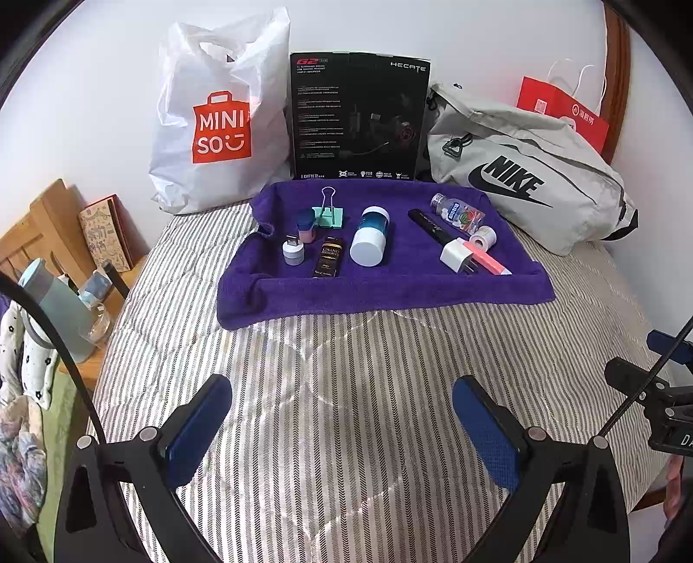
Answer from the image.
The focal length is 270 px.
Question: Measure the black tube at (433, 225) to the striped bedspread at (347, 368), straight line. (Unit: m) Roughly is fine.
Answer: About 0.22 metres.

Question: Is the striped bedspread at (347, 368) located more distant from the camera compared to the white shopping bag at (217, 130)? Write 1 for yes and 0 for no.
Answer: 0

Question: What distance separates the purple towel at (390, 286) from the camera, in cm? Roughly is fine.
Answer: That's 24 centimetres.

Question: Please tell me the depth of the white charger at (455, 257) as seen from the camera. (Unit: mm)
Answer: Roughly 280 millimetres.

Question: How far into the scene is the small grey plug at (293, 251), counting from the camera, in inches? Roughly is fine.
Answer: It's 11 inches away.

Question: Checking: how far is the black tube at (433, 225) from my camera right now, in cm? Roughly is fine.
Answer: It's roughly 33 centimetres from the lens.

